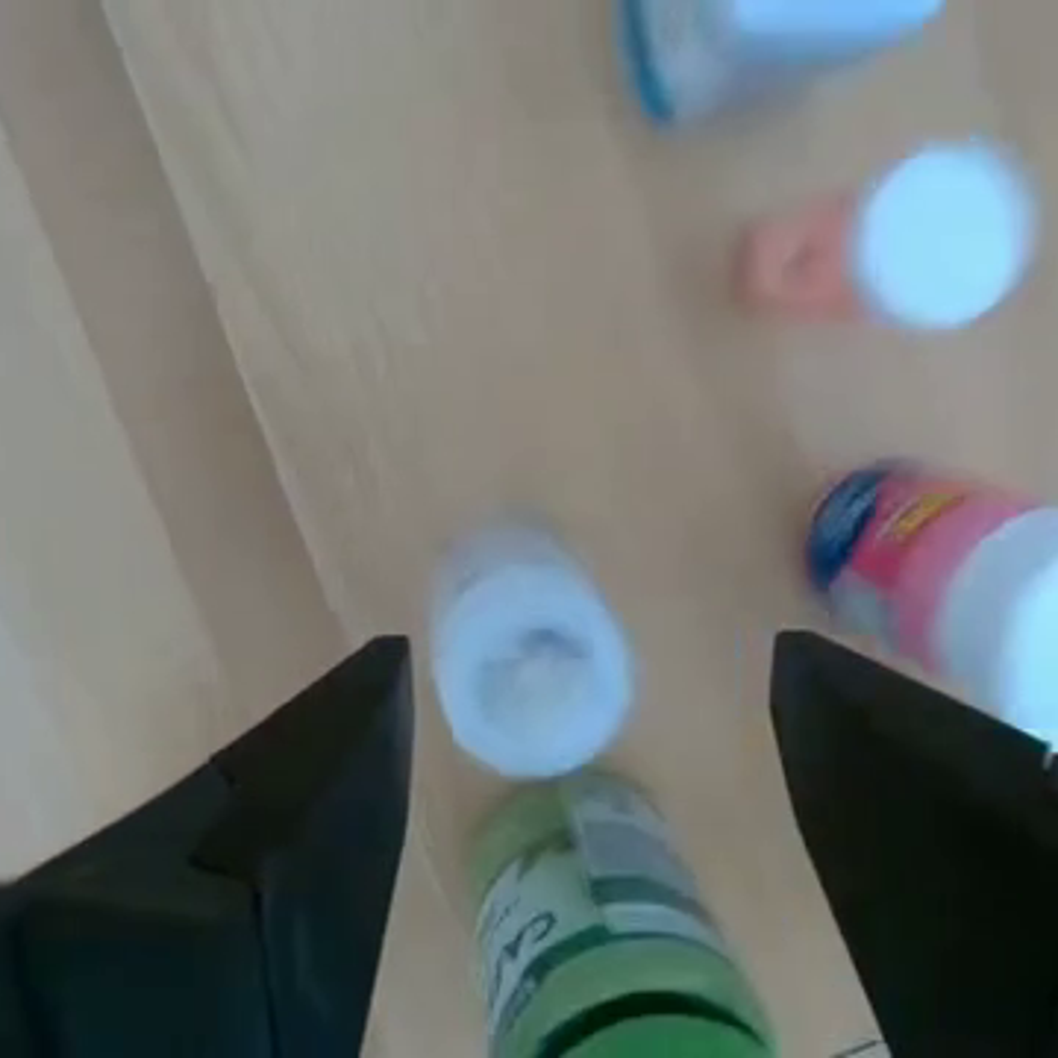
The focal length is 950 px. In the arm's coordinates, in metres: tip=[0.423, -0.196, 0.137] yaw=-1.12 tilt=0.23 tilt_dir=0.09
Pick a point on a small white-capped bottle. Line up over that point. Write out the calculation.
Small white-capped bottle: at (530, 662)
Going straight down, the gripper lands at: (536, 604)
Offset right in the picture ≈ 0.000 m
Offset up in the picture ≈ -0.010 m
Picture right, in the arm's axes = (cos(yaw), sin(yaw)) = (cos(-1.12), sin(-1.12)) = (0.436, -0.900)
Picture up, in the arm's axes = (-sin(yaw), cos(yaw)) = (0.900, 0.436)
Move = offset right × picture right + offset up × picture up = 0.000 × (0.436, -0.900) + (-0.010) × (0.900, 0.436) = (-0.009, -0.004) m
Target = tip + move = (0.423, -0.196) + (-0.009, -0.004) = (0.414, -0.200) m
Length of the move = √((-0.009)² + (-0.004)²) = 0.010 m
Lined up before the move (within 0.02 m)? 0.010 < 0.02, so yes
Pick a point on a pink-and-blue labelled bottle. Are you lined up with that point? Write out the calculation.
Pink-and-blue labelled bottle: at (1033, 601)
Going straight down, the gripper lands at: (536, 604)
Offset right in the picture ≈ 0.073 m
Offset up in the picture ≈ 0.004 m
Picture right, in the arm's axes = (cos(yaw), sin(yaw)) = (cos(-1.12), sin(-1.12)) = (0.436, -0.900)
Picture up, in the arm's axes = (-sin(yaw), cos(yaw)) = (0.900, 0.436)
Move = offset right × picture right + offset up × picture up = 0.073 × (0.436, -0.900) + 0.004 × (0.900, 0.436) = (0.035, -0.064) m
Target = tip + move = (0.423, -0.196) + (0.035, -0.064) = (0.458, -0.260) m
Length of the move = √(0.035² + (-0.064)²) = 0.073 m
Lined up (within 0.02 m)? 0.073 ≥ 0.02, so no
